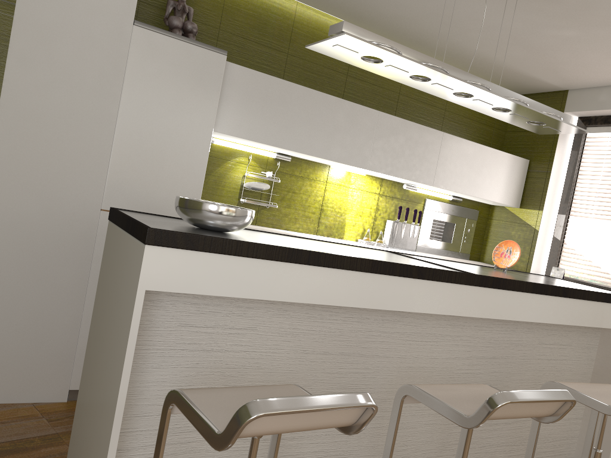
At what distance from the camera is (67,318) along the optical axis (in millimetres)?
2819

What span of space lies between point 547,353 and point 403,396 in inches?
61.6

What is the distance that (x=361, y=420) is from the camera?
139 cm

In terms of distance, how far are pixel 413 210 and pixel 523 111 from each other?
6.05 feet

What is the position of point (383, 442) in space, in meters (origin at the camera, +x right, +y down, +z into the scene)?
(0.37, 1.01, 2.51)

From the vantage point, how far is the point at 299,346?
220cm

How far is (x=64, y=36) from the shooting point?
104 inches

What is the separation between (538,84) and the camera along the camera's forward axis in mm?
4450

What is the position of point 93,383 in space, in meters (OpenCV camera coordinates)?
(-0.80, 0.58, 2.00)

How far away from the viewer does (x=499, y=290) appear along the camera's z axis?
8.10 feet

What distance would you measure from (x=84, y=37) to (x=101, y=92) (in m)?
0.28

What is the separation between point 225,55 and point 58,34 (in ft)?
2.89

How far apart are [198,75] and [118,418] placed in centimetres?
198

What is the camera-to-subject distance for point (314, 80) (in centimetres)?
389

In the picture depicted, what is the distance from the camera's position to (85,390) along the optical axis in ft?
6.90

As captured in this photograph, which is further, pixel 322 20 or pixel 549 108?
pixel 322 20

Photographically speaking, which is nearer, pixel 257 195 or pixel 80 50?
pixel 80 50

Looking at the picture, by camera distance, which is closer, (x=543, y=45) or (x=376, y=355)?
(x=376, y=355)

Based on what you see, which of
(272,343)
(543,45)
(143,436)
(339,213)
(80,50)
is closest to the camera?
(143,436)

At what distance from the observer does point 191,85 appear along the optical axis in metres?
2.98

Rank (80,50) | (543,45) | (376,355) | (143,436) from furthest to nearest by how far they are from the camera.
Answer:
(543,45) > (80,50) > (376,355) > (143,436)

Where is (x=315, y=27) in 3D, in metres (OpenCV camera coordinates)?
(0.08, -1.46, 3.84)

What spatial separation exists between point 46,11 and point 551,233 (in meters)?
4.10
